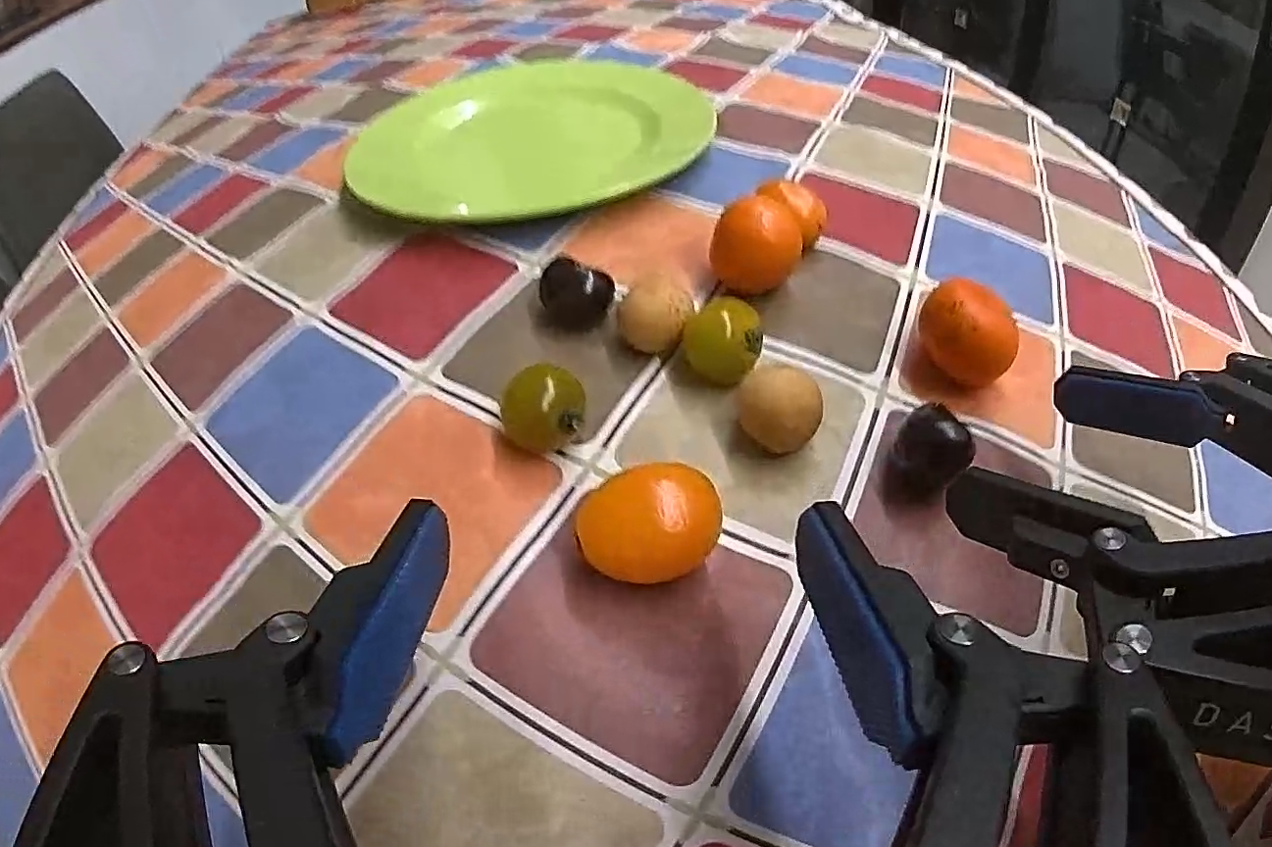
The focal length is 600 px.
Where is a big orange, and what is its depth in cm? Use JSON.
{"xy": [967, 331], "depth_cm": 18.3}
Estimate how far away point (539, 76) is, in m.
0.398
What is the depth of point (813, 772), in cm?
11.6
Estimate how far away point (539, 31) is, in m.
0.552
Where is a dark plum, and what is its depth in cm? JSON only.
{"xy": [931, 447], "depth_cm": 16.0}
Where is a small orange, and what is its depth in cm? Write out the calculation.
Location: (648, 521)
Opposite edges: (573, 523), (722, 523)
Span in pixels = 722 - 573 = 149 px
Real span ≈ 3.8 cm
Distance = focal length × real span / span in pixels = 600 × 3.8 / 149 = 15.3 cm
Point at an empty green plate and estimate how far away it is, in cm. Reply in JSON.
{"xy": [530, 138], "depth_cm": 34.6}
